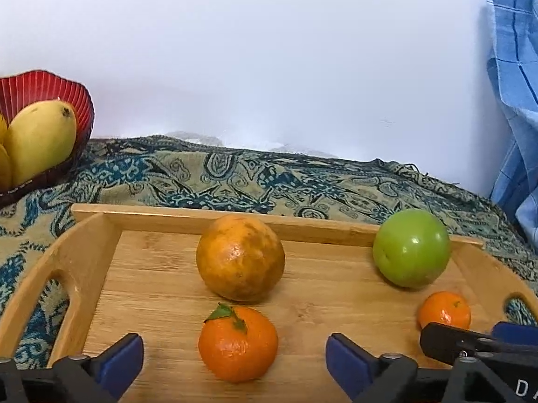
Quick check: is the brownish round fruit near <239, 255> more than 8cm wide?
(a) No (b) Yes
a
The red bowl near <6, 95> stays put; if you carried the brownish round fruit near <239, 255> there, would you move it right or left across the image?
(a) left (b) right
a
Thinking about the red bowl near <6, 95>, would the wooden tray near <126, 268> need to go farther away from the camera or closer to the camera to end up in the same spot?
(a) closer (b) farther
b
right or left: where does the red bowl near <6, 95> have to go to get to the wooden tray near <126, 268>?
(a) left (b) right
b
